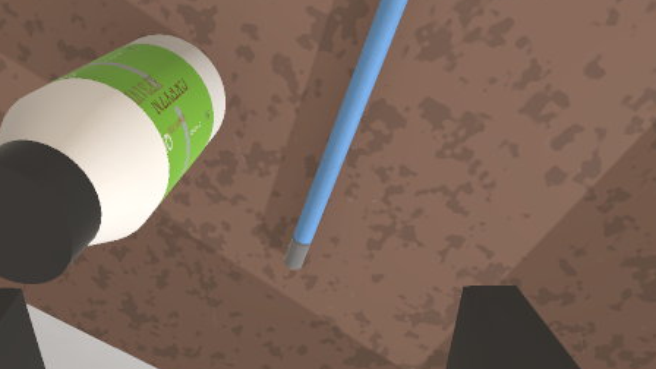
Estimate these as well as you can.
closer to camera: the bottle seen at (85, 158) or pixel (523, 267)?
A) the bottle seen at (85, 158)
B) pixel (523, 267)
A) the bottle seen at (85, 158)

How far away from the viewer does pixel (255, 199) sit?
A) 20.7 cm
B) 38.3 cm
A) 20.7 cm

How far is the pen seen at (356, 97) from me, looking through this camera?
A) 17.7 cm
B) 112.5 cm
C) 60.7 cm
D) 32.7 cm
A) 17.7 cm

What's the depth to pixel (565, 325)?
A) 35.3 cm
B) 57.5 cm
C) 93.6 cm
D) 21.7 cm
D) 21.7 cm

